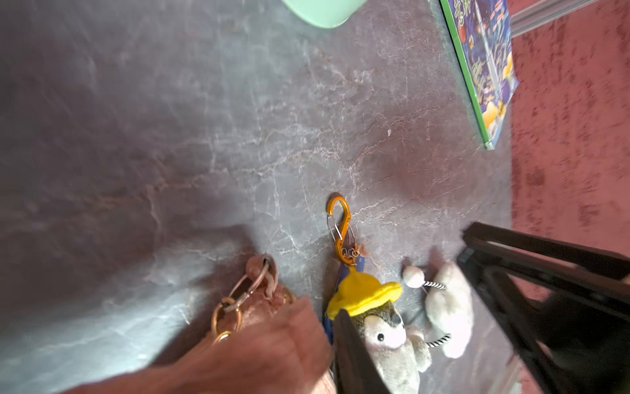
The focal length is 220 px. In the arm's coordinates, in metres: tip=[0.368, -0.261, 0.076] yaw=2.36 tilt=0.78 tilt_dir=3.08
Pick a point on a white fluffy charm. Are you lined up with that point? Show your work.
White fluffy charm: pixel (449, 298)
Going straight down, the gripper lands at: (274, 292)
Error right in the picture ≈ 0.215 m
Error up in the picture ≈ -0.056 m
Picture right, in the arm's axes = (cos(yaw), sin(yaw)) = (cos(2.36), sin(2.36)) = (-0.710, 0.704)
Picture up, in the arm's axes = (-sin(yaw), cos(yaw)) = (-0.704, -0.710)
Move = error right * picture right + error up * picture up = 0.215 * (-0.710, 0.704) + (-0.056) * (-0.704, -0.710) = (-0.113, 0.191) m
Target = tip + move = (0.368, -0.261) + (-0.113, 0.191) = (0.255, -0.070) m
Distance to move = sqrt((-0.113)^2 + 0.191^2) = 0.222 m
Lined up (within 0.02 m)? 0.222 >= 0.02, so no
